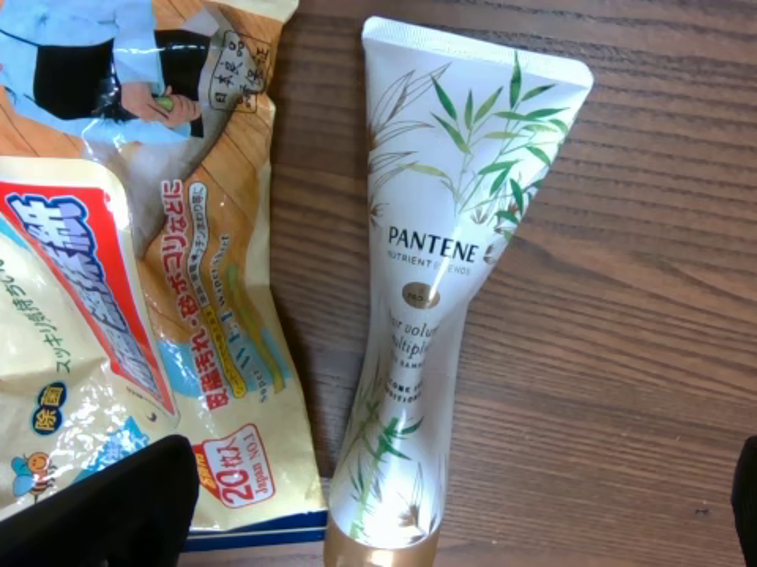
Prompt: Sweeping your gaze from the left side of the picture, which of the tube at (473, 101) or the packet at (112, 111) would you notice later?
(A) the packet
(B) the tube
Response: (B) the tube

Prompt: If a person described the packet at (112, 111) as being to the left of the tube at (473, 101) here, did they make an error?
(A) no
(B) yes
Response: (A) no

